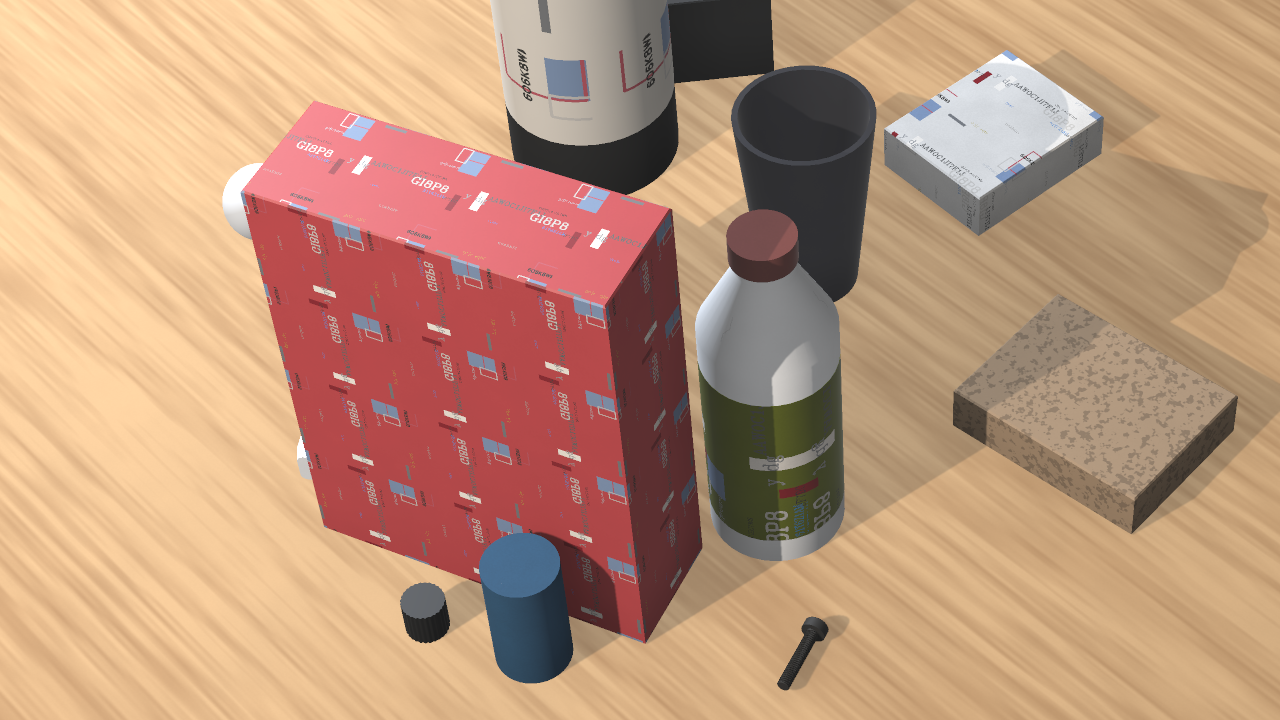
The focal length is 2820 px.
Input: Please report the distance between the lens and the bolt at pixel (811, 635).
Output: 4.1 ft
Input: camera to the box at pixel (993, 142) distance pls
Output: 4.7 ft
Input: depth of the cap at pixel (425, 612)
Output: 4.1 ft
